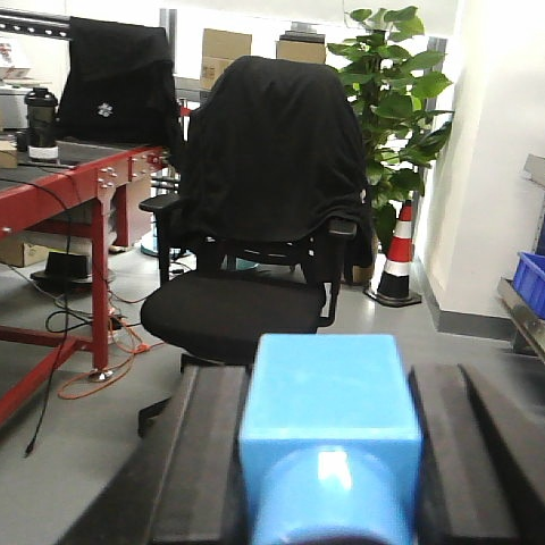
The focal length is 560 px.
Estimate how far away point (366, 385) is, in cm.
9.9
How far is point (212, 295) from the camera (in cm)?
169.3
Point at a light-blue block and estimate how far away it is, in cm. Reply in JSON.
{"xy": [332, 436], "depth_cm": 8.8}
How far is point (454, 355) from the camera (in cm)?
248.3
